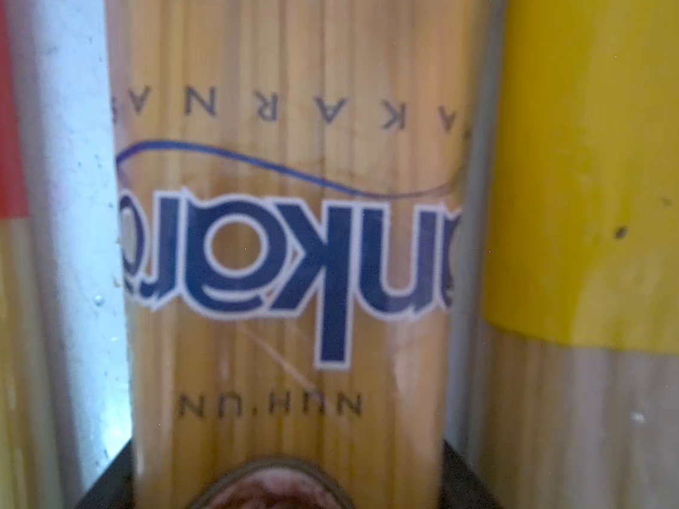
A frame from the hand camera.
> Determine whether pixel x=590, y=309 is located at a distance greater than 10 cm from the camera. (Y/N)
N
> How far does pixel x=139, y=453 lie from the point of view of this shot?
6.1 cm
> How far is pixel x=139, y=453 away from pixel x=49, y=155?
6.9 cm
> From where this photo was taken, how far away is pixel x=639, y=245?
7.8 cm
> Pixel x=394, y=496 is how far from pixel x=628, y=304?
5.1 cm
